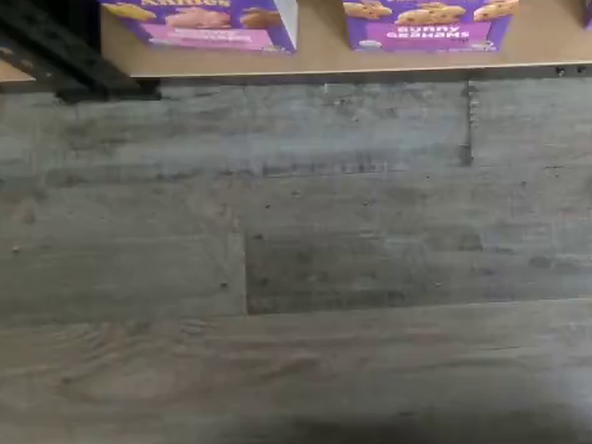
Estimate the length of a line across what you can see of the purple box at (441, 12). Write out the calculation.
Actual size ≈ 13.5 cm
Edge pixels: (346, 12), (515, 12)
Size in the image = 515 - 346 = 169 px
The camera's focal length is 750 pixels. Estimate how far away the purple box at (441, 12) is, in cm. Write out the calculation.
Distance = focal length * actual size / size in the image = 750 * 13.5 / 169 = 59.9 cm
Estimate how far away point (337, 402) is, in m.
0.779
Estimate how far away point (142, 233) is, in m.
0.785
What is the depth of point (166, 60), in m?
0.713
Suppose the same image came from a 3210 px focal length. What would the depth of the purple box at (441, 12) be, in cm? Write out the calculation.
Distance = focal length * actual size / size in the image = 3210 * 13.5 / 169 = 256.4 cm
